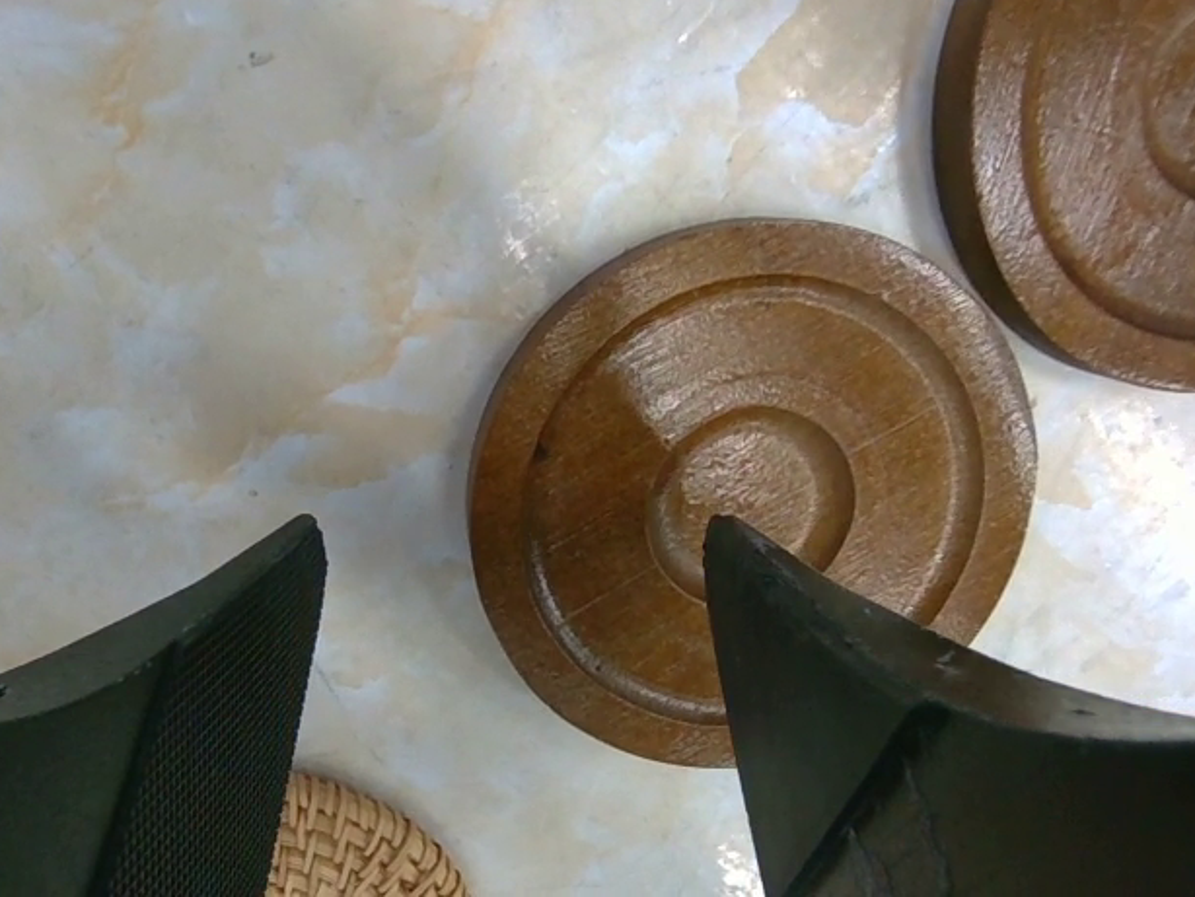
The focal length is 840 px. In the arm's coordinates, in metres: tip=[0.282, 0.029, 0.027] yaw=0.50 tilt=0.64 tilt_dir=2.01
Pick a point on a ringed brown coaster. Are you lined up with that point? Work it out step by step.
Ringed brown coaster: pixel (754, 487)
Spot straight below the gripper: (512, 525)
Error right in the image ≈ 0.046 m
Error up in the image ≈ 0.007 m
Image right, in the arm's axes = (cos(yaw), sin(yaw)) = (cos(0.50), sin(0.50)) = (0.878, 0.479)
Image up, in the arm's axes = (-sin(yaw), cos(yaw)) = (-0.479, 0.878)
Move = error right · image right + error up · image up = 0.046 · (0.878, 0.479) + 0.007 · (-0.479, 0.878) = (0.037, 0.028) m
Target = tip + move = (0.282, 0.029) + (0.037, 0.028) = (0.319, 0.057) m
Length of the move = √(0.037² + 0.028²) = 0.046 m
Lined up (within 0.02 m)? 0.046 ≥ 0.02, so no
